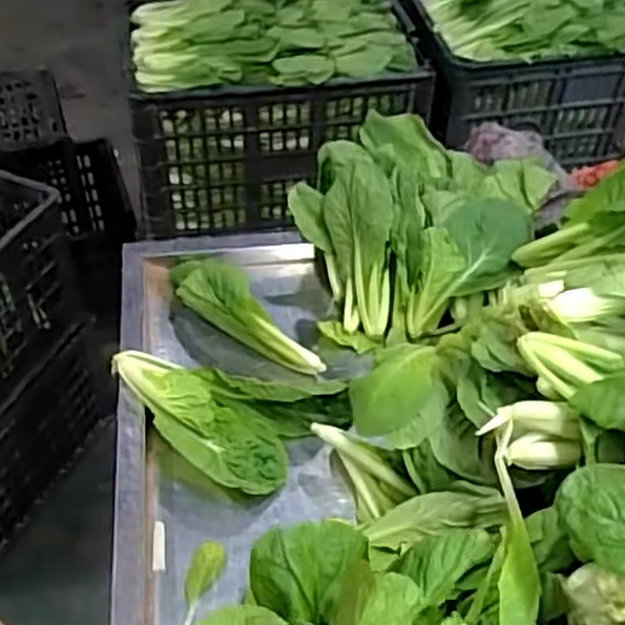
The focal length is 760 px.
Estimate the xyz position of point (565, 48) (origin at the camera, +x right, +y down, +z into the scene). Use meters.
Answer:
(0.393, -0.407, 1.247)

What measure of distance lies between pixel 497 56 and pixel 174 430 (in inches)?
37.45

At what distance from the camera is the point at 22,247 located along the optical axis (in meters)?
1.237

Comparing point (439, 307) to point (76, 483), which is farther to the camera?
point (76, 483)

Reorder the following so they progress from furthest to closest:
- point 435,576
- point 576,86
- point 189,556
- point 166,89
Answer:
point 576,86
point 166,89
point 189,556
point 435,576

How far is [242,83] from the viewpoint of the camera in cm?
118.2

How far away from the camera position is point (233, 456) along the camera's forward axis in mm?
538

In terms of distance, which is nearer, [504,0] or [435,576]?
[435,576]

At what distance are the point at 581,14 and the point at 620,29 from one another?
0.216ft

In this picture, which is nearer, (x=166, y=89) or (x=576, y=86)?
(x=166, y=89)

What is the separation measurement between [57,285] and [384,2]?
29.86 inches

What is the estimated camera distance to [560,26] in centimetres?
125.3

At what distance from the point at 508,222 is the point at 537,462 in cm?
25.8

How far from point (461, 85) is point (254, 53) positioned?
0.331 metres

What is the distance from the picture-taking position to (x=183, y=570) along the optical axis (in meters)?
0.482

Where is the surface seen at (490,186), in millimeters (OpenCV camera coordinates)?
(148, -104, 657)

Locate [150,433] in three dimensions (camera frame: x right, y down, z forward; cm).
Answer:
(-12.1, 9.0, 55.7)

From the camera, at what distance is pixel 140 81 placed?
1.172 meters

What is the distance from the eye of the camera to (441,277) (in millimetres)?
614

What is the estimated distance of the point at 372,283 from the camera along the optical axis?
63.0cm

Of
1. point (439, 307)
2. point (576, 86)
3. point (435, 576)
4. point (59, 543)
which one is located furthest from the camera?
point (59, 543)

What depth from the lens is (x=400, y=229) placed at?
0.609 meters

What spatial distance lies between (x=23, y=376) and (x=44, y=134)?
0.531 meters
